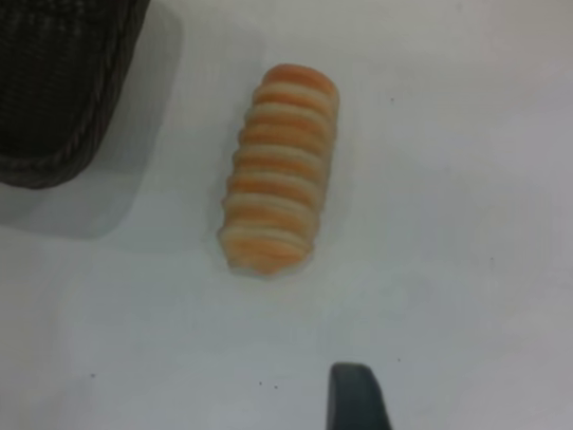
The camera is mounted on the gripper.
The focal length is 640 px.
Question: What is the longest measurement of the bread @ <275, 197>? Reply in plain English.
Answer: Around 142 mm long.

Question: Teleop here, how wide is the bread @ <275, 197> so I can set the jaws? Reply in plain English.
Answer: roughly 62 mm

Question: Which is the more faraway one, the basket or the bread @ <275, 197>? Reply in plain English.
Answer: The basket lies farther out.

